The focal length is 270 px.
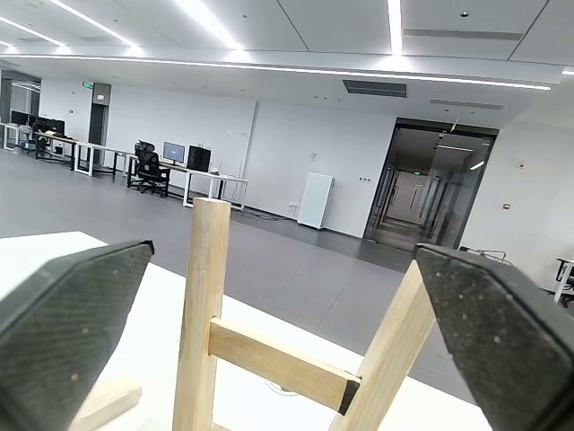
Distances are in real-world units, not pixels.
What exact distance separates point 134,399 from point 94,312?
11.39 inches

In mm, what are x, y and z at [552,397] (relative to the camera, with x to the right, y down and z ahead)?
(46, 29, 46)

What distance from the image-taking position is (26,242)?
22.91 inches

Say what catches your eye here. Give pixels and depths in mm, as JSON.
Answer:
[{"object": "crossbar", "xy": [279, 358], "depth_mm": 183}]

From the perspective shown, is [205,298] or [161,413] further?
[161,413]

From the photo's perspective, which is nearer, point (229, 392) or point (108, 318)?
point (108, 318)

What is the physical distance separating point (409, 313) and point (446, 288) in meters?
0.084

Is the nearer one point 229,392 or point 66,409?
point 66,409

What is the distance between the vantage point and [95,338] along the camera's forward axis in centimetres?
6.6

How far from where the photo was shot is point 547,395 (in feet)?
0.153

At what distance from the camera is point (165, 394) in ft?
0.970

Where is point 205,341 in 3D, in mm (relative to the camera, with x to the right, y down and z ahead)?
(-58, 81, 197)

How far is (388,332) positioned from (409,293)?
0.087 feet

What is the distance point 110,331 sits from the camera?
0.240ft

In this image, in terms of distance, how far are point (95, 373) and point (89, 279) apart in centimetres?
2.4

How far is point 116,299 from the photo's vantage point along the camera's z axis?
75 mm

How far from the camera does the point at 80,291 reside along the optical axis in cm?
6.1

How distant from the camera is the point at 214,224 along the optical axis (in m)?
0.192
